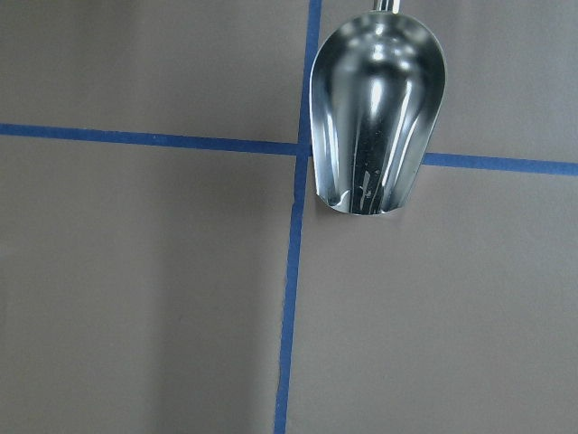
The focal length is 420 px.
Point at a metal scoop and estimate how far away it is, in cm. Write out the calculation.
Location: (377, 118)
Opposite edges: (309, 107), (440, 107)
Size in pixels = 440 − 309 = 131 px
True size ≈ 9.5 cm
Distance from the camera = focal length × true size / size in pixels = 420 × 9.5 / 131 = 30.5 cm
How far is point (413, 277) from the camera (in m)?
0.343
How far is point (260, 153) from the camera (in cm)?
35.0
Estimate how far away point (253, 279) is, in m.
0.353
